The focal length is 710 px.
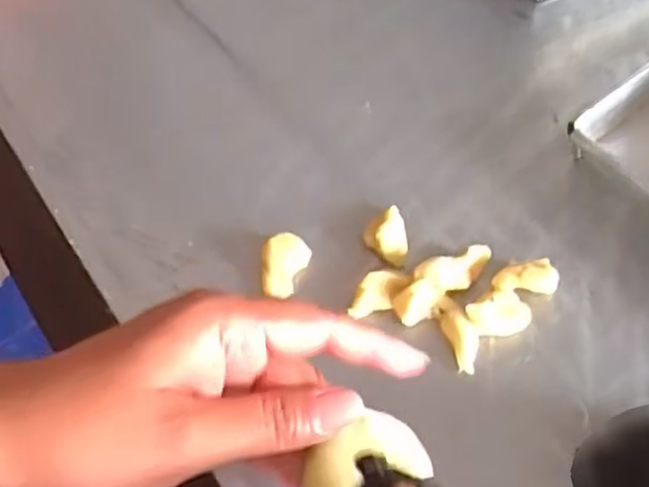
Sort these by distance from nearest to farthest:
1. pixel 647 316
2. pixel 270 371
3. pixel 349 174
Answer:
pixel 270 371 → pixel 647 316 → pixel 349 174

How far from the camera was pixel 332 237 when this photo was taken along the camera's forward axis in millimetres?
392

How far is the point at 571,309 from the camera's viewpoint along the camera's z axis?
365mm

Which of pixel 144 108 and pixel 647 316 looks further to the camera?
pixel 144 108

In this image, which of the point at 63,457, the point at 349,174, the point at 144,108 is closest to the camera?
the point at 63,457

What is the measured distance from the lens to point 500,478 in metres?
0.314

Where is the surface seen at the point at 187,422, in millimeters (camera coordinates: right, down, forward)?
(-46, 60, 239)

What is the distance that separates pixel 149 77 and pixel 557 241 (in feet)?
0.937

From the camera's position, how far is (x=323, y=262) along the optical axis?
0.389 m

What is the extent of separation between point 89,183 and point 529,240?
0.259 m

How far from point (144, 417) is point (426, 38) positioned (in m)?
0.370

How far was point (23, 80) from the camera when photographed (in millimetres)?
494

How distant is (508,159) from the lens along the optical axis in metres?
0.423

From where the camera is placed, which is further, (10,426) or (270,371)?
(270,371)

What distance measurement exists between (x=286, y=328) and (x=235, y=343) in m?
0.021

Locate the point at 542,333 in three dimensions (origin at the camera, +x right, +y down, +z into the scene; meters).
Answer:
(0.110, 0.045, 0.357)

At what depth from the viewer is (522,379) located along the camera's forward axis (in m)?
0.341

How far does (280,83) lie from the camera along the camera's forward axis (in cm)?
49.4

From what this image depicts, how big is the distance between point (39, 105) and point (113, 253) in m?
0.146

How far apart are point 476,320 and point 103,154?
25.2 cm

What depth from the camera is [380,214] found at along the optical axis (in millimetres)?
391

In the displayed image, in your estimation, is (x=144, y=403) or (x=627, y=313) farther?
(x=627, y=313)

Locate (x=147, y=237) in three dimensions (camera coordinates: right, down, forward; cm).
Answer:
(-9.9, -0.3, 40.1)
